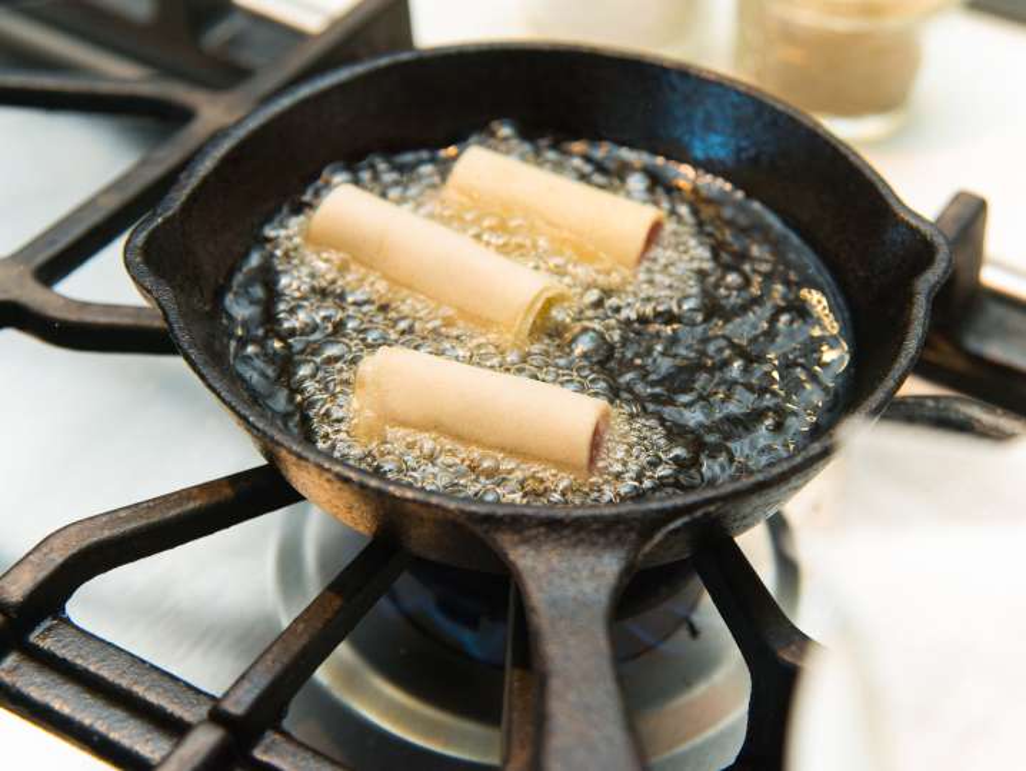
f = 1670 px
width of the spring roll @ (479, 408) (cm)? Leave out the unit. -> 1.9
I'm curious how wide the golden brown egg roll @ (432, 259) is. [cm] Leave out the unit. -> 2.0
What is the real-world size of the pan rim @ (530, 512) at its longest (cm)? Leave out the unit. -> 18.4
How long is the stove burner @ (487, 608), as best you can tell (cm)? Leave out the unit. -> 7.9
